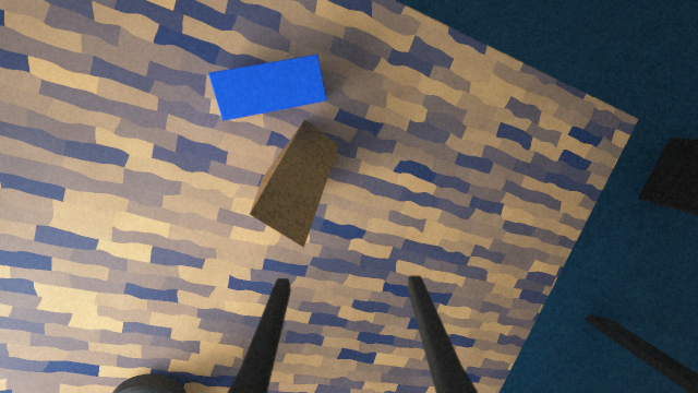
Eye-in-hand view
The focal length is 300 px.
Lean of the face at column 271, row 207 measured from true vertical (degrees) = 32
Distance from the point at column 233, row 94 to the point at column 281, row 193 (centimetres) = 10.2
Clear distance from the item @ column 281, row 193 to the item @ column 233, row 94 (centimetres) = 1.4
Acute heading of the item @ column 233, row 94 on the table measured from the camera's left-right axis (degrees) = 11
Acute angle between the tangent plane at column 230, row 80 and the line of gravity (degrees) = 90
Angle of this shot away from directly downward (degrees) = 19
